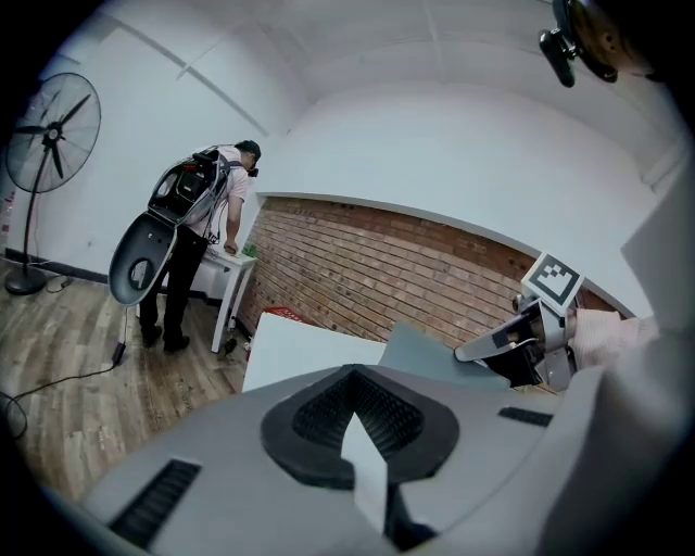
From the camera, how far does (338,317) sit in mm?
1021

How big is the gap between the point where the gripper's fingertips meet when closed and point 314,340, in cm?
34.6

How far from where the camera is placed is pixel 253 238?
1.62m

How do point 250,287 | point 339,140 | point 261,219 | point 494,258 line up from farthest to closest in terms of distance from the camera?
point 261,219 → point 250,287 → point 339,140 → point 494,258

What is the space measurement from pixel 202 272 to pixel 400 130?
89.76 inches

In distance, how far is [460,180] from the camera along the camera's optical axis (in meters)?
0.71

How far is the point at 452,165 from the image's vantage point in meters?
0.74

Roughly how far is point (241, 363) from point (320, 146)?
196.4 centimetres

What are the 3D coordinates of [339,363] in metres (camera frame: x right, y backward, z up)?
(-0.024, -0.359, -0.196)

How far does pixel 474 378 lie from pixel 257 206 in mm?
2170

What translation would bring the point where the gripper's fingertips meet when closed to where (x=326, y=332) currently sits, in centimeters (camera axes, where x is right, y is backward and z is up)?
(-8.2, -39.2, -11.6)

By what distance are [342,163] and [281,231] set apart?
0.79 metres

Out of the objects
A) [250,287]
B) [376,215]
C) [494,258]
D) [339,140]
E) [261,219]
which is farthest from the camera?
[261,219]

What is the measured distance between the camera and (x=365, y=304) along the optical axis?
96.5cm

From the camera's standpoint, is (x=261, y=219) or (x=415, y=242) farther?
(x=261, y=219)

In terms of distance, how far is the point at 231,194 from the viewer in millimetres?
782

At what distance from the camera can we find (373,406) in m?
0.08

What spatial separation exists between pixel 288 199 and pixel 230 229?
0.78 meters

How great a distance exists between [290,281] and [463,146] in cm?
153.2

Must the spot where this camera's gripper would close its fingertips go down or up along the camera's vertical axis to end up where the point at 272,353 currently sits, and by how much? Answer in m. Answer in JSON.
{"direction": "down", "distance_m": 0.090}

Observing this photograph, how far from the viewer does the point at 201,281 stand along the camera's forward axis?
1462 millimetres

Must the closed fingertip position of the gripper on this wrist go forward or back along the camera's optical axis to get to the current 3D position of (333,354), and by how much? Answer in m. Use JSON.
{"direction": "forward", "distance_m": 0.281}

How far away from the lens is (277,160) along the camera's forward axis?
59.82 inches

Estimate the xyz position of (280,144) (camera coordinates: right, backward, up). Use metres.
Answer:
(-0.847, -1.598, 1.658)

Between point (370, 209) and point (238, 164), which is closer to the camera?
point (238, 164)

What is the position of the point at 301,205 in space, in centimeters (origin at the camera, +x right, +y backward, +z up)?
(-43.6, -137.9, 66.8)

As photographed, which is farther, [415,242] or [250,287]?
[250,287]
